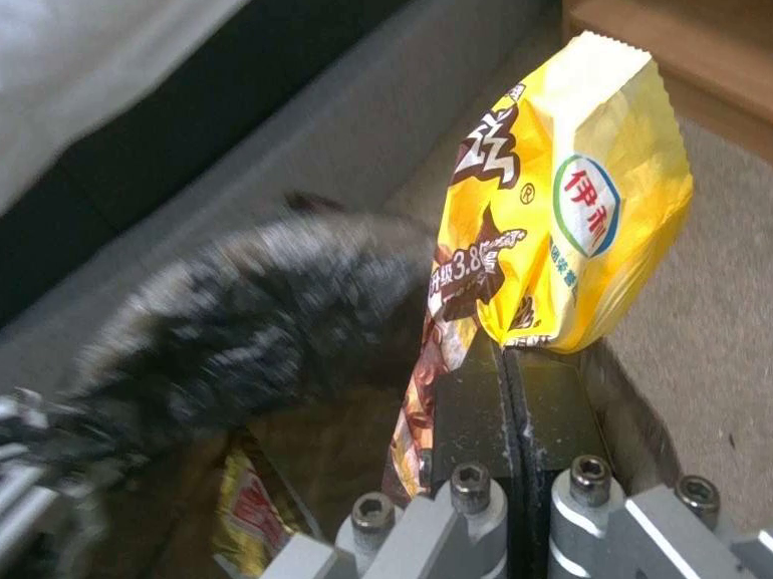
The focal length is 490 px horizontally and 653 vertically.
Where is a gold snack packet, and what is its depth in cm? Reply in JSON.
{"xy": [533, 241], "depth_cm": 13.2}
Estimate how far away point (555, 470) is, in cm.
9.9
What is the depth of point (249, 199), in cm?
63.4
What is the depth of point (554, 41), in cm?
88.8
